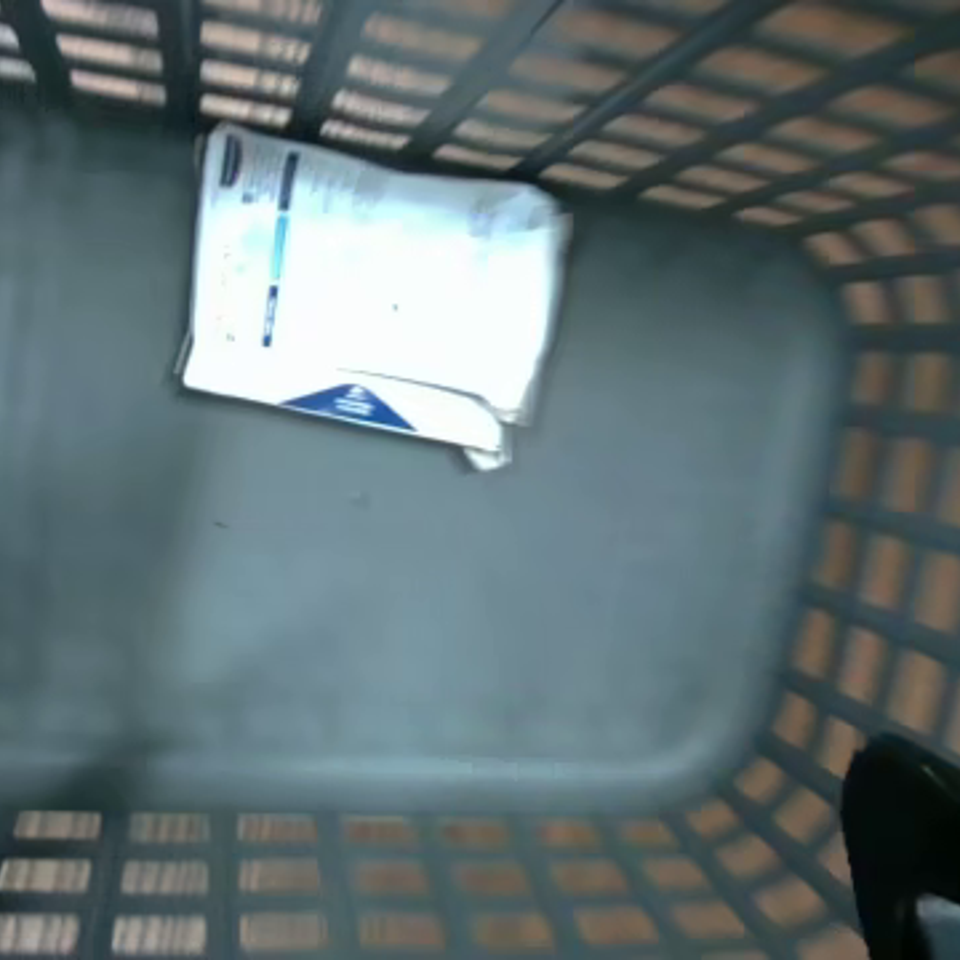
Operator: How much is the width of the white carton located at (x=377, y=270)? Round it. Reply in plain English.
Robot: Roughly 0.08 m.
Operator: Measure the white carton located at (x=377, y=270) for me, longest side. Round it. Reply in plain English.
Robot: 0.11 m or so.
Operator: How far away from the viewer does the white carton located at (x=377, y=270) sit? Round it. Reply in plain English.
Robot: 0.27 m or so.
